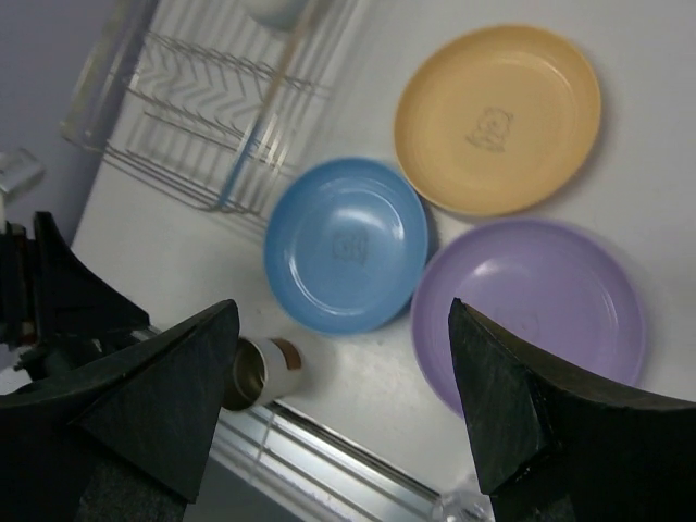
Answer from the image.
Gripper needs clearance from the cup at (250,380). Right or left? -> Right
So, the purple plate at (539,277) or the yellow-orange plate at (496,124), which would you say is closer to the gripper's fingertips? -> The purple plate
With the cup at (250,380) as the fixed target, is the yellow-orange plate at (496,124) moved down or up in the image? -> Down
